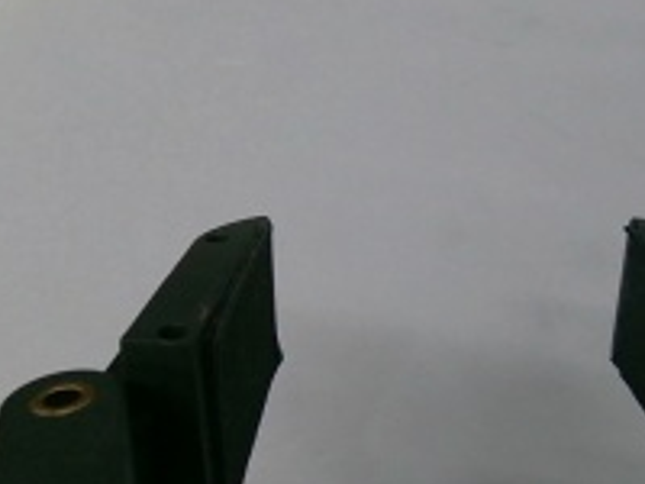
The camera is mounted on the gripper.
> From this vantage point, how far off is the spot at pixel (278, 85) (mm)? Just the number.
220
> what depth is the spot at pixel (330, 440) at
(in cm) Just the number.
14.2
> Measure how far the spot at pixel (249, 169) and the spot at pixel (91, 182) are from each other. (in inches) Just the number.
1.8
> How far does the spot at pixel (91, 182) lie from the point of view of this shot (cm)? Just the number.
20.8
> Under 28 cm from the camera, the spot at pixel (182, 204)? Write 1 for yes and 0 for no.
1
